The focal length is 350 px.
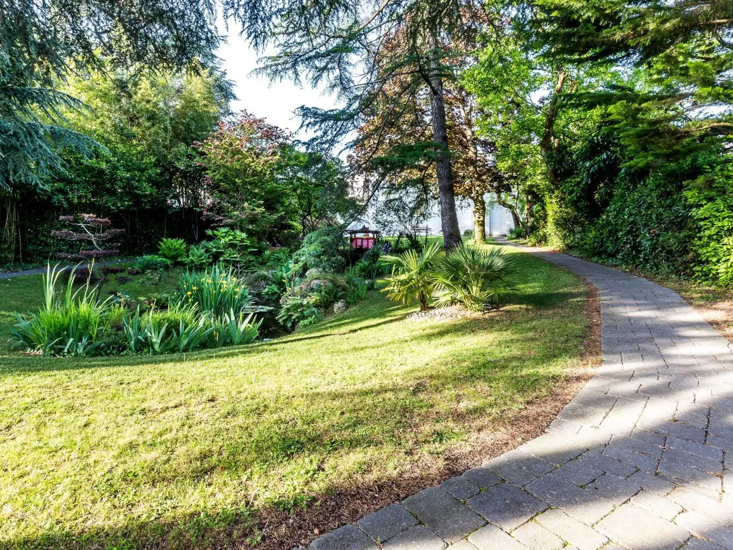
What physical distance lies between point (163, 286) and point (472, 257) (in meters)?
6.85

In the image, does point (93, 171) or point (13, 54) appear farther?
point (93, 171)

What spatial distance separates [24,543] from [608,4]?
6751 mm

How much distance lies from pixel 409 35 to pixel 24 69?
390cm

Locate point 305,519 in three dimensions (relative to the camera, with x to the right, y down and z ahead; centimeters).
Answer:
(-25, 100, 144)

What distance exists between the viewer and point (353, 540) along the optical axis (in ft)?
4.36

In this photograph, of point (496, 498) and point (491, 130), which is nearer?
point (496, 498)

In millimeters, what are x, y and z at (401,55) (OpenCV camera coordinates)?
(514, -3149, 5055)

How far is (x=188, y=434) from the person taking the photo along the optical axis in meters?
2.01

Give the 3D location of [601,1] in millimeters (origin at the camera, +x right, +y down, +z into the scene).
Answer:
(2923, -3386, 4294)

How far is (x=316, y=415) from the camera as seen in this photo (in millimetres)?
2240

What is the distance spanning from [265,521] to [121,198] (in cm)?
1166

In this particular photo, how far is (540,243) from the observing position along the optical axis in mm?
13855

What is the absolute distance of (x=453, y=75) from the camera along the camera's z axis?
550 centimetres

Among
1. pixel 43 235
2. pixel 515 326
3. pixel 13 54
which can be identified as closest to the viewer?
pixel 13 54

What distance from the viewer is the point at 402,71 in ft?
18.6

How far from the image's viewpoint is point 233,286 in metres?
5.61

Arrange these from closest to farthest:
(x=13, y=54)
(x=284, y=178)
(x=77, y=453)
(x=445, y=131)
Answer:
(x=77, y=453), (x=13, y=54), (x=445, y=131), (x=284, y=178)

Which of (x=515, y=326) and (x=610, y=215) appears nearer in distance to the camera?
(x=515, y=326)

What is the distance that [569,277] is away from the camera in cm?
676

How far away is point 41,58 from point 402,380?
393 centimetres

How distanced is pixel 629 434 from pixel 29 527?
9.24 ft

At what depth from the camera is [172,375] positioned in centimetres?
295
